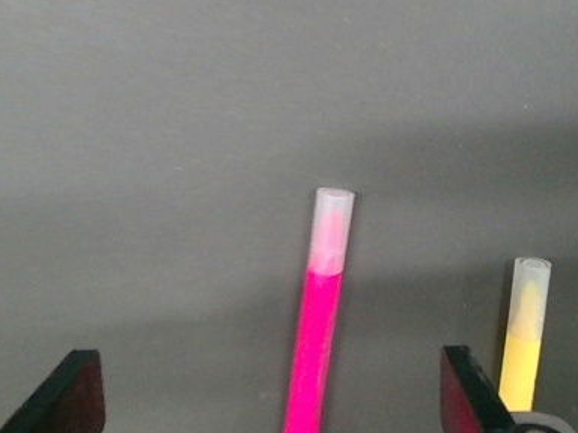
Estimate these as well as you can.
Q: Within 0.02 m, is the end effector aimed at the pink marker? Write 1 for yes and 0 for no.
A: 0
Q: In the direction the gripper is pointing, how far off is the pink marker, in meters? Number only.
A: 0.099
